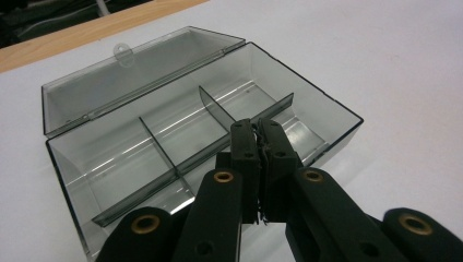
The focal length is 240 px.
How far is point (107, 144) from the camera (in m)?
0.20
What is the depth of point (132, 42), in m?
0.30
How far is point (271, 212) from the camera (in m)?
0.08
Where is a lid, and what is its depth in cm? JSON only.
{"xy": [135, 73], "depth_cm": 26.3}
